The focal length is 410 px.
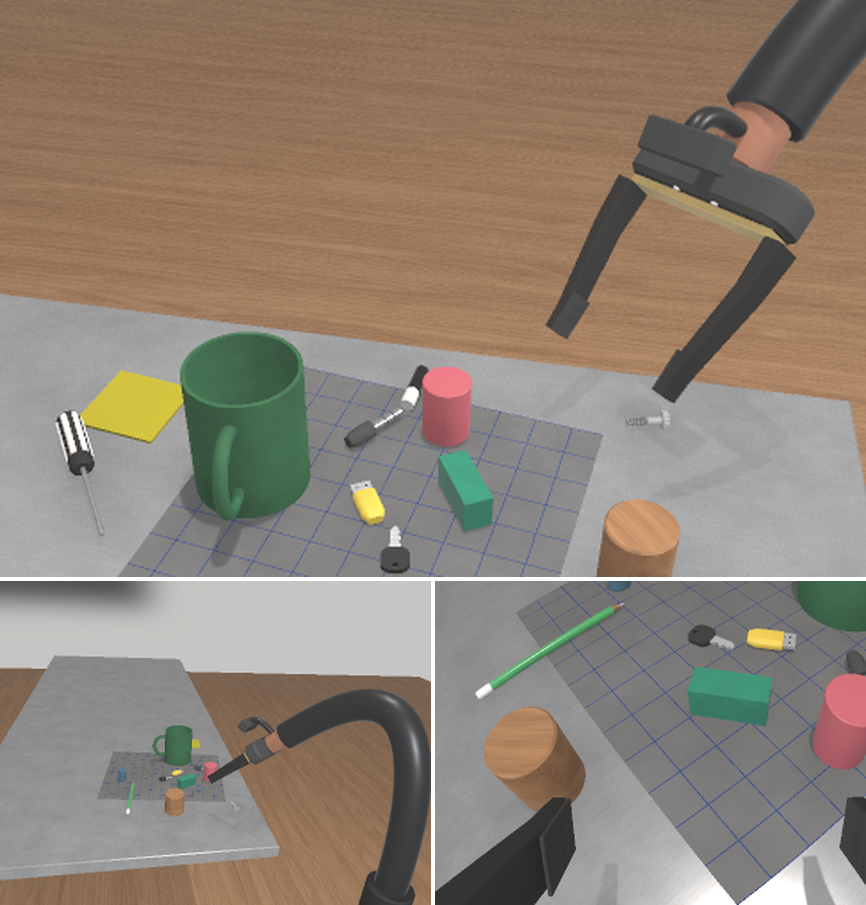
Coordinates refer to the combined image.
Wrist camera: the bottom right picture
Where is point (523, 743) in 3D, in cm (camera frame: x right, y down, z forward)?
(-6.9, 0.0, 21.3)

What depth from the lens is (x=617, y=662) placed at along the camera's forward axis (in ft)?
0.99

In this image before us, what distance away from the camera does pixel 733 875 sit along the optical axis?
20.5cm

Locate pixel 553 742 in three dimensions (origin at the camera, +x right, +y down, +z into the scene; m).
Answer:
(-0.052, 0.000, 0.210)

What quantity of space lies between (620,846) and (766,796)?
88 millimetres

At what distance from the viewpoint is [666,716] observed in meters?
0.27

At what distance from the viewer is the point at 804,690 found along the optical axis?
10.14 inches

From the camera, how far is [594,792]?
0.25 meters

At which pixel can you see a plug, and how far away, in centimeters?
[771,639], 27.5 centimeters

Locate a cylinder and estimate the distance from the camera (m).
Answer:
[848,719], 0.187 m

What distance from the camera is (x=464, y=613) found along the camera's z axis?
1.277 feet

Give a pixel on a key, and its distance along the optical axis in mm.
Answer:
(707, 637), 294 mm

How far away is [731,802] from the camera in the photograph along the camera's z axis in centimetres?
22.7

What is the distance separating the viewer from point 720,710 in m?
0.25

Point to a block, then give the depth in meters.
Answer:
(730, 696), 0.236 meters
